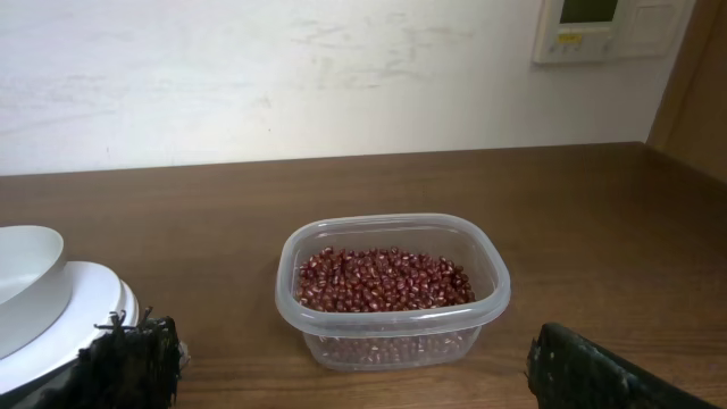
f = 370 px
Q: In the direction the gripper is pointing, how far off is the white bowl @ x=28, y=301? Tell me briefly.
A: Close to 119 millimeters.
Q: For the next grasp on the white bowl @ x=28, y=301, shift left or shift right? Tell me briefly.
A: Left.
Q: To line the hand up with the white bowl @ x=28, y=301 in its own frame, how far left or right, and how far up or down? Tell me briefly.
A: You'd move 219 millimeters left and 87 millimeters down.
